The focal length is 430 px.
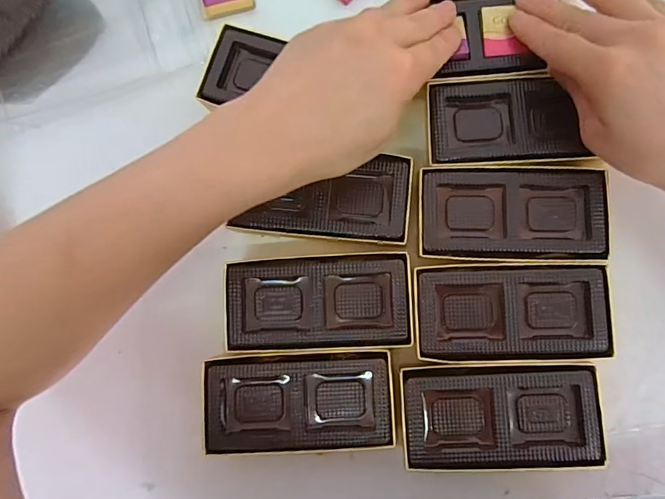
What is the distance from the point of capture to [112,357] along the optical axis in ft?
1.020

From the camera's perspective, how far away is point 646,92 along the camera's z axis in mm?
192

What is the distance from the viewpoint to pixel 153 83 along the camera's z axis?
32.6cm

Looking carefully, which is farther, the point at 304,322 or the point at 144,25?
the point at 144,25

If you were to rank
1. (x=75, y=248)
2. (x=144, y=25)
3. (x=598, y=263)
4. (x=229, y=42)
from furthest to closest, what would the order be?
(x=144, y=25), (x=229, y=42), (x=598, y=263), (x=75, y=248)

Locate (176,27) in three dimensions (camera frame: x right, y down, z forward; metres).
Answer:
(-0.111, -0.162, 0.324)

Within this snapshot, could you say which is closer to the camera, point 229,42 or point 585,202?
point 585,202

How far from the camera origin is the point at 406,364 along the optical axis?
0.835 ft

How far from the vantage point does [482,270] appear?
0.849 feet

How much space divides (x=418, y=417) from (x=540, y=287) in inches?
4.20

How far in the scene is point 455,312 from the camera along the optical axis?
0.259m

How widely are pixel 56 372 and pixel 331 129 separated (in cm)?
18.1

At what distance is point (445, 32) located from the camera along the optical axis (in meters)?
0.254

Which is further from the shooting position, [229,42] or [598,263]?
[229,42]

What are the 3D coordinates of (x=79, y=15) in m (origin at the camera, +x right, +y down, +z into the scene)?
(-0.187, -0.175, 0.341)

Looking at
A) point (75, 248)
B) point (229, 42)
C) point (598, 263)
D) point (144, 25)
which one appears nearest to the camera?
point (75, 248)

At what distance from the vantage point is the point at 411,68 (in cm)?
21.1

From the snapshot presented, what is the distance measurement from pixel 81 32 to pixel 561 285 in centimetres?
38.6

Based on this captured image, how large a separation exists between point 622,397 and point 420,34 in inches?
10.13

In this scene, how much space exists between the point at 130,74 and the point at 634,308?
0.388m

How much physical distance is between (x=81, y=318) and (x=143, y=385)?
0.107 metres

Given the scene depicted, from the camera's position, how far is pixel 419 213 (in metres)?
0.260

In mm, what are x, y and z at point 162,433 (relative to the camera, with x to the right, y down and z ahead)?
(-111, 122, 308)
